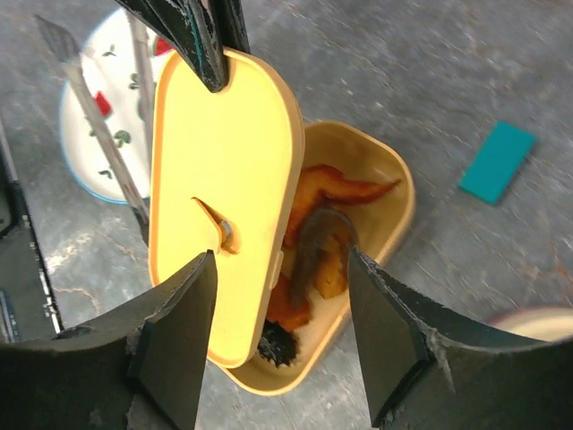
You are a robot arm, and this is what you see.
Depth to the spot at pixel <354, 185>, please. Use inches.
~11 in
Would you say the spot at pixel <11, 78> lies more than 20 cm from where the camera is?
Yes
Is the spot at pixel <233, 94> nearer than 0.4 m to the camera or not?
Yes
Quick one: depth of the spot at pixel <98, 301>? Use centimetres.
~38 cm
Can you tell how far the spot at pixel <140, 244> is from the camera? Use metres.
~0.37 m
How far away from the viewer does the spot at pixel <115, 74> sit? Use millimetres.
~397 mm
